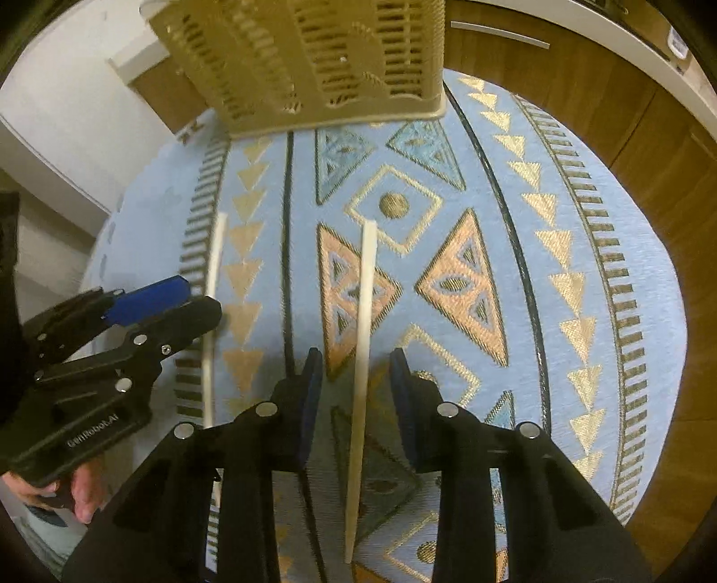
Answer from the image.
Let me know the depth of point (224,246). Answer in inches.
Around 6.7 in

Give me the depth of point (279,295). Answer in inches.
Around 6.0 in

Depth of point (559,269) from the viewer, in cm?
Around 12.7 cm

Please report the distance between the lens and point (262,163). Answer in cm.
Around 18.5 cm

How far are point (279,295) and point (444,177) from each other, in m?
Around 0.121 m

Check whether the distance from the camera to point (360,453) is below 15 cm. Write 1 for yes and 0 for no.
1

